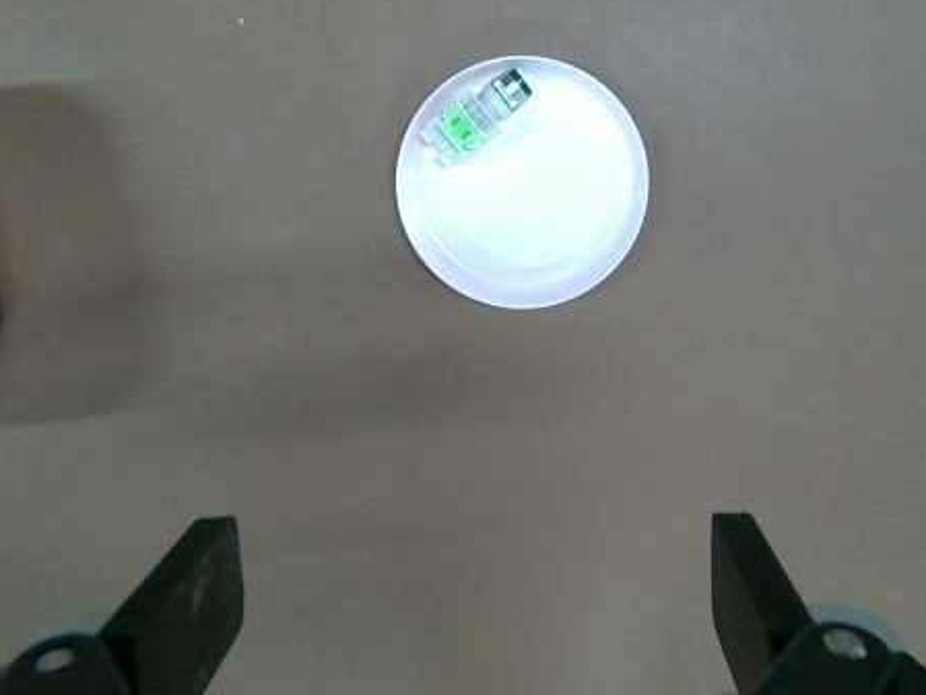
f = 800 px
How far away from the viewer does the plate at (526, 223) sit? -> Approximately 60.0 cm.
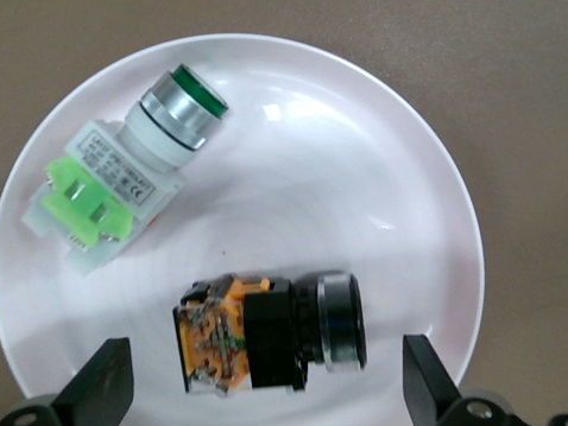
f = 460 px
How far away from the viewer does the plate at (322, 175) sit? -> Approximately 18.2 cm.
